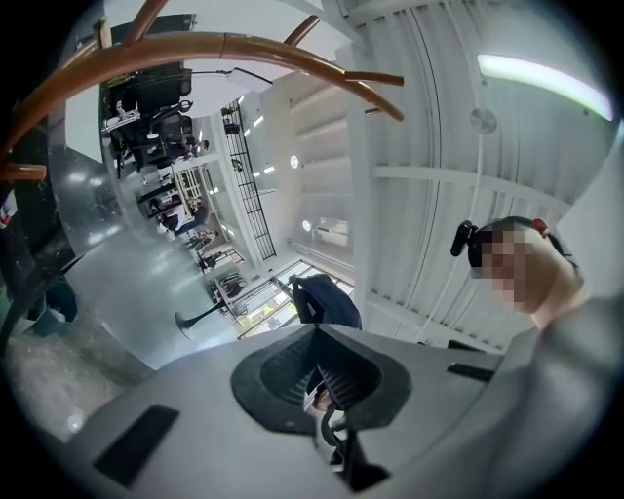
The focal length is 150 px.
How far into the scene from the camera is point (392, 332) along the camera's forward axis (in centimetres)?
255.9

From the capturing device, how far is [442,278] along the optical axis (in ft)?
4.953

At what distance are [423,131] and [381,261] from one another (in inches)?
68.70

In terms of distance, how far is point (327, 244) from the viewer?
6.897m

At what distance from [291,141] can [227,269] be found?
688.9cm

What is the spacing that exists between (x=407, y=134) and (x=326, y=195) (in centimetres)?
490.3

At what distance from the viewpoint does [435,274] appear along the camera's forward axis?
1.569 meters

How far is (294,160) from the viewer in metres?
5.875

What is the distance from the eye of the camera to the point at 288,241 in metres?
8.461

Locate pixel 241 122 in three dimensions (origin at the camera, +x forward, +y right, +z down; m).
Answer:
(5.017, -3.352, -5.946)

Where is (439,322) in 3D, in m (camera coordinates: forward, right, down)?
(1.719, 1.882, 1.060)

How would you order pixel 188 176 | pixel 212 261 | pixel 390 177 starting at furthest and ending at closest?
pixel 212 261, pixel 188 176, pixel 390 177

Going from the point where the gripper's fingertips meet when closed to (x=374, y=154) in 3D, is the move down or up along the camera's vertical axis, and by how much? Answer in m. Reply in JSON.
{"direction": "up", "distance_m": 1.111}

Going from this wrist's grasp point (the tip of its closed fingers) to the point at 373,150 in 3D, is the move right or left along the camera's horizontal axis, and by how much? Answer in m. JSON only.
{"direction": "right", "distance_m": 0.623}

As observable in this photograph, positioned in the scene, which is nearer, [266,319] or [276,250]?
[266,319]

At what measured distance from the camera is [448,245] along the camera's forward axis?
4.321ft

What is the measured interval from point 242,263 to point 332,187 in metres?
5.832

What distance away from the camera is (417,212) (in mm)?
1450

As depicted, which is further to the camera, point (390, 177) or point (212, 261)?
point (212, 261)

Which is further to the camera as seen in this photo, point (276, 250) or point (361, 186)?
point (276, 250)

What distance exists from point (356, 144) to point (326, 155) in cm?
506.4

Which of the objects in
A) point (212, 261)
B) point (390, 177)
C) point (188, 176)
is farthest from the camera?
point (212, 261)

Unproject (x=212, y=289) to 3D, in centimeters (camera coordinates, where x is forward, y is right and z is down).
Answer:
(548.4, -439.8, 161.5)

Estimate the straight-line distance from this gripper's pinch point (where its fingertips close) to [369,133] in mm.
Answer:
1783

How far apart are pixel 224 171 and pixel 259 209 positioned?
2.329m

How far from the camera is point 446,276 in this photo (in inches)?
57.59

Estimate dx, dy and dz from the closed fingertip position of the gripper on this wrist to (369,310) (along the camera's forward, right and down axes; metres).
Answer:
(2.604, 1.062, 1.098)
